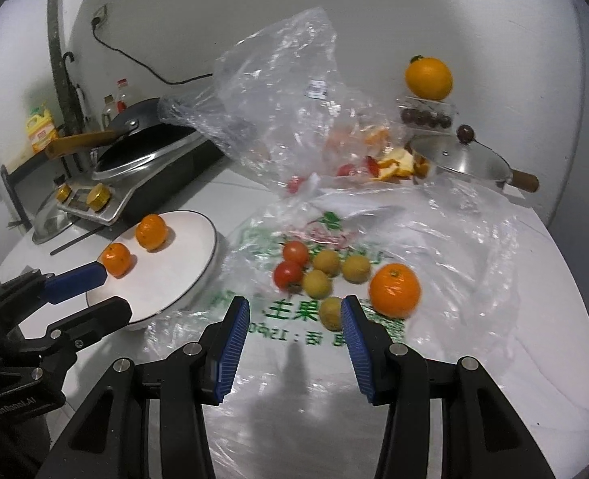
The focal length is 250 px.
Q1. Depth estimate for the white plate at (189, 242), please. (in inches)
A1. 11 inches.

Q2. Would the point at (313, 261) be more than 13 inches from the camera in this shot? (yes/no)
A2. no

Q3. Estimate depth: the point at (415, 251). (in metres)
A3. The depth is 0.23 metres.

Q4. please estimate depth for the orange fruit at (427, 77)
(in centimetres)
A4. It's 34 centimetres away.

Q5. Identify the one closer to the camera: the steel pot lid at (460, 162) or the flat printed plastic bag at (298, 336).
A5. The flat printed plastic bag is in front.

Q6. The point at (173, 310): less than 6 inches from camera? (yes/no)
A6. no

